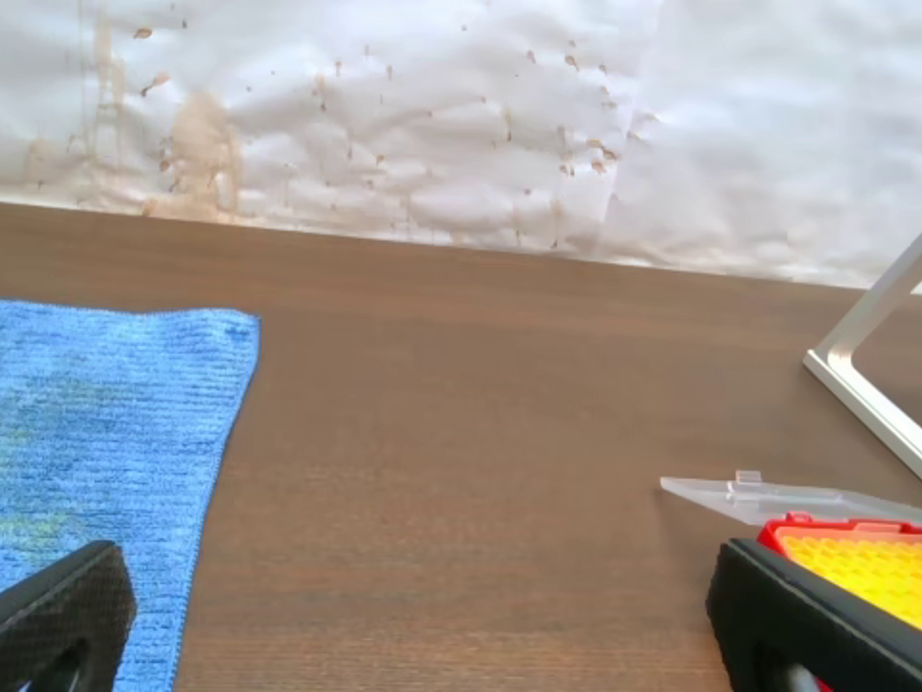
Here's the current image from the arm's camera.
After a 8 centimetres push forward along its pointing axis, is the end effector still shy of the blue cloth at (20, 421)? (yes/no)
yes
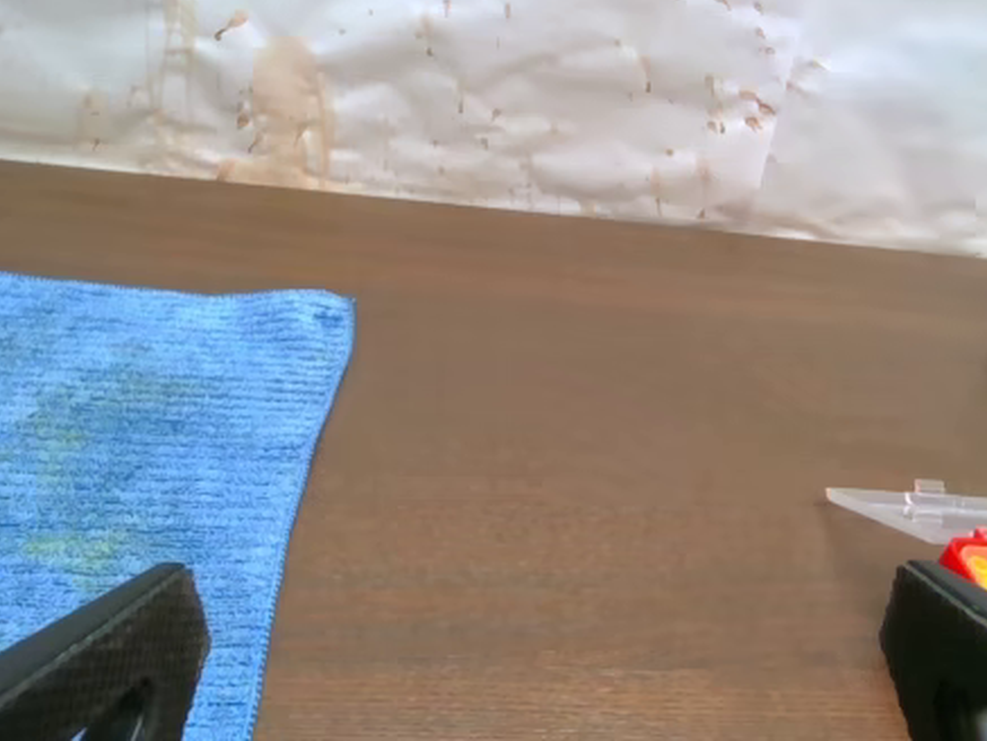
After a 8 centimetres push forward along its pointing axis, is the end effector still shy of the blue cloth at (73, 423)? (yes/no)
yes
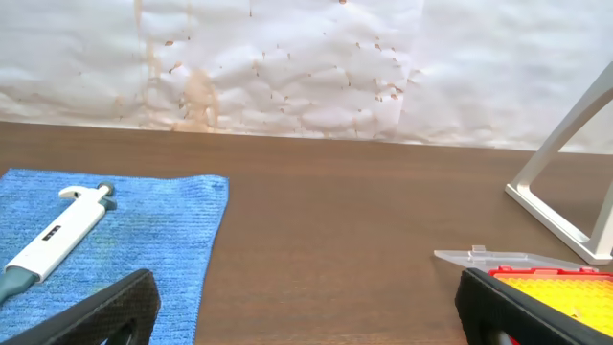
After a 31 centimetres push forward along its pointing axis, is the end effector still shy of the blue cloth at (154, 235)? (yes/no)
no
